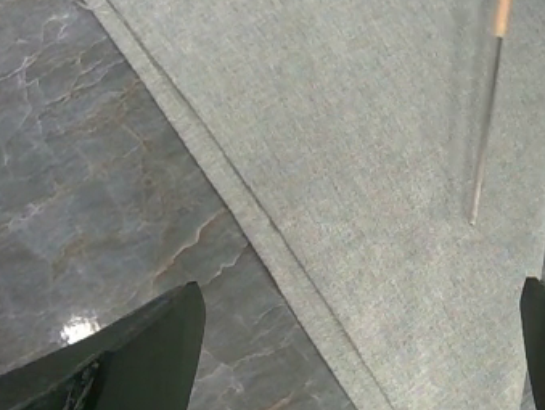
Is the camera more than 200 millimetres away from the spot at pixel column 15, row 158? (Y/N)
Y
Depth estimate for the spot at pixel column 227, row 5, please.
346 millimetres
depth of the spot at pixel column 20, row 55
331 millimetres
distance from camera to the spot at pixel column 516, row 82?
366 millimetres
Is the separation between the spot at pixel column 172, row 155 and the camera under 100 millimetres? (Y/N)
N
